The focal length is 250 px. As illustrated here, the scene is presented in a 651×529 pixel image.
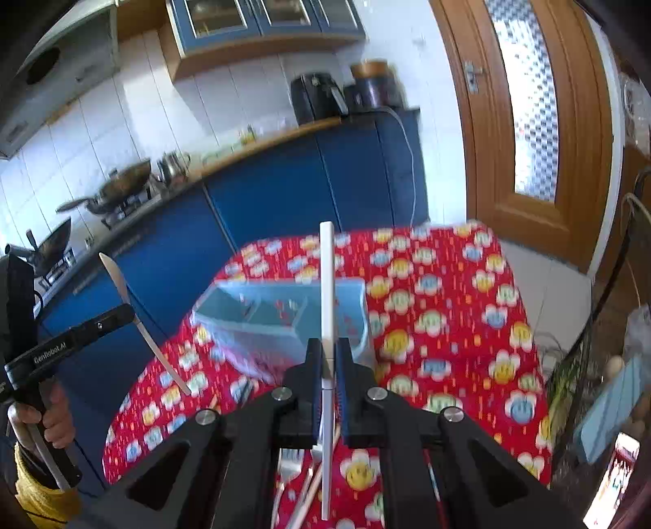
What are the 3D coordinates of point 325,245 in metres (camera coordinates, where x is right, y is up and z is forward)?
(0.000, 0.021, 0.139)

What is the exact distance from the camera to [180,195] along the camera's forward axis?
2.074ft

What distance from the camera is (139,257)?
0.609m

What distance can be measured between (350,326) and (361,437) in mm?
210

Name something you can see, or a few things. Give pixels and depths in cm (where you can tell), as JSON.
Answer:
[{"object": "white fork", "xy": [289, 464], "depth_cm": 20.1}, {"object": "clear blue plastic organizer tray", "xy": [261, 313]}, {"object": "flat white stick-like utensil", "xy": [327, 285], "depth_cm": 13.4}]

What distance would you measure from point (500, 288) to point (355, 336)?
224 millimetres

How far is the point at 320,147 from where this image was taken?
34.88 inches

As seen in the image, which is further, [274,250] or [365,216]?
[365,216]

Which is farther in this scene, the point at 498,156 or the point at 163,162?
the point at 498,156

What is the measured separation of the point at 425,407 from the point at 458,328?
110mm

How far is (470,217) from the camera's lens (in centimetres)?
133.0

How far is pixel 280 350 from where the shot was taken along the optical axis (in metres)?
0.226

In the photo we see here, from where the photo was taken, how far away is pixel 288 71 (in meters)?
1.072

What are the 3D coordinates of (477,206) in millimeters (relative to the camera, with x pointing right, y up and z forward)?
(905, 458, 1248)

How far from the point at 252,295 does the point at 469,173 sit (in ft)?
4.632

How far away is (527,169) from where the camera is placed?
34.33 inches

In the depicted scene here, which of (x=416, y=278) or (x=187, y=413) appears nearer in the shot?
(x=187, y=413)

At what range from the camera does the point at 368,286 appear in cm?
37.6
